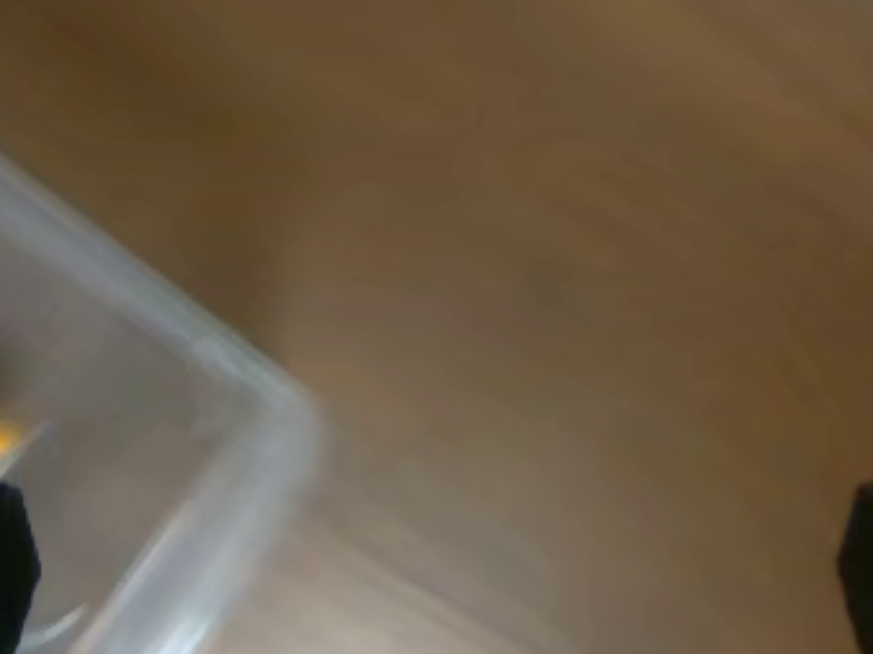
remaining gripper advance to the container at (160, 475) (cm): 20.1
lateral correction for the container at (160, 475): left
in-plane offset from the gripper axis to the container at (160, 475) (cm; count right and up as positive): -11.2, -17.2
